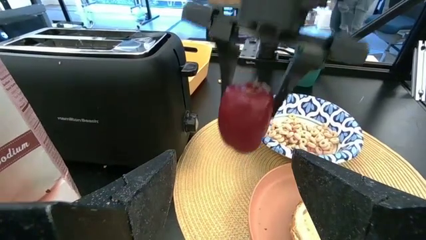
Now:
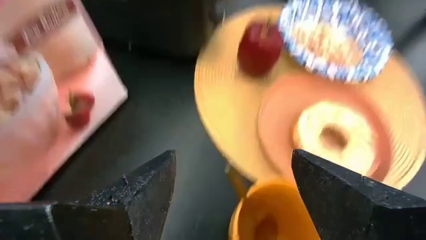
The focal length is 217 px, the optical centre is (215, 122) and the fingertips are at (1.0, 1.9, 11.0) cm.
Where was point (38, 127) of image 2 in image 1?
out of view
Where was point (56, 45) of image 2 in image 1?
[8, 180]
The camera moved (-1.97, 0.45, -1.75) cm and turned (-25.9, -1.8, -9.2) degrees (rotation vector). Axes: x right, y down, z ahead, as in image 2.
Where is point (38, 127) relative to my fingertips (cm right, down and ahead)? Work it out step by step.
Match in image 1: out of view, so can't triangulate
Depth ≈ 21.5 cm
Right of the camera ≈ -17.8 cm
Down from the camera ≈ 0.5 cm
From the fingertips = (right, down, depth) - fingertips = (-17.8, 0.5, 21.5) - (1.0, 1.9, 11.0) = (-18.8, -1.4, 10.5) cm
Between the fingers? no
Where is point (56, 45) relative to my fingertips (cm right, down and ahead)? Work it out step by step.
Match in image 1: (8, 180)
Lens distortion: small
Without the rotation = (8, 180) rotated by (25.9, 1.8, 9.2) degrees = (19, 47)
Shift in x = 19 - 56 = -37 px
Pixels from centre = 19 - 215 = -196 px
Depth = (focal length * move right - pixels from centre * move ahead) / shift = (217 * (-1.97) - (-196) * (-1.75)) / (-37) = (-427.49 - 343) / (-37) = -770.49 / (-37) = 20.8 cm
Right of the camera ≈ -15.4 cm
Down from the camera ≈ -7.4 cm
From the fingertips = (right, down, depth) - fingertips = (-15.4, -7.4, 20.8) - (1.0, 1.9, 11.0) = (-16.4, -9.3, 9.8) cm
Between the fingers? no
